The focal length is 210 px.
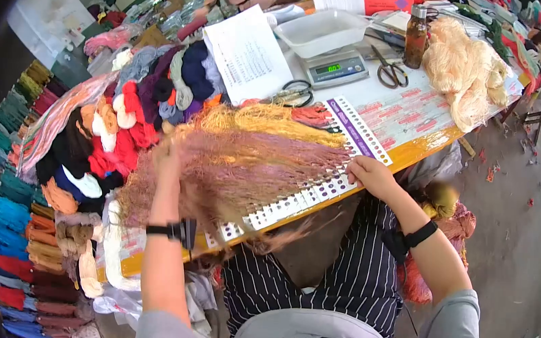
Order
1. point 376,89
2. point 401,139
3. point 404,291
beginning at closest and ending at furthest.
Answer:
point 401,139, point 376,89, point 404,291

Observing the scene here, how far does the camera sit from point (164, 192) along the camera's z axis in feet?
1.119

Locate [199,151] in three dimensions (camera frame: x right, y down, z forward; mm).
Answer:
(-197, -51, 556)

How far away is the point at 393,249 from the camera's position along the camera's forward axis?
0.323m

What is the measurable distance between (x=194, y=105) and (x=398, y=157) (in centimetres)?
56.0

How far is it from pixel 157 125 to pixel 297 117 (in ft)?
1.347

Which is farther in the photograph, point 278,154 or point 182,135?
point 182,135

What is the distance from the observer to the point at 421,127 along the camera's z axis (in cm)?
43.6

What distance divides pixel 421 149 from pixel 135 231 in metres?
0.897

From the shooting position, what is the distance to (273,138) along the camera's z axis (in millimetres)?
520

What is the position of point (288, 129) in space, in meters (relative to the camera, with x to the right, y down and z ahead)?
(0.046, -0.100, 0.522)

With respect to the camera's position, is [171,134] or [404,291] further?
[404,291]

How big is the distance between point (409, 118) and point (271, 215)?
441 millimetres

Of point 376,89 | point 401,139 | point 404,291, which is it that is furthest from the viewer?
point 404,291

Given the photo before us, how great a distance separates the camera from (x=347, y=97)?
54.3 cm

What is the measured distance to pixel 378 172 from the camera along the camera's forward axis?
0.350 m

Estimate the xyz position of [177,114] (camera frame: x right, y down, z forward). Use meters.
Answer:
(-0.268, -0.158, 0.549)

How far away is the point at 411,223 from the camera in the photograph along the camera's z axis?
0.293 m

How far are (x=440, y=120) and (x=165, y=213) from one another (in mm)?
695

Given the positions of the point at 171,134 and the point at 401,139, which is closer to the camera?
the point at 401,139

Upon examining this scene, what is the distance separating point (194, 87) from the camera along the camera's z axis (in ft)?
1.777

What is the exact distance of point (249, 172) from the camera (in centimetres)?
50.2

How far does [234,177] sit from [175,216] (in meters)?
0.188
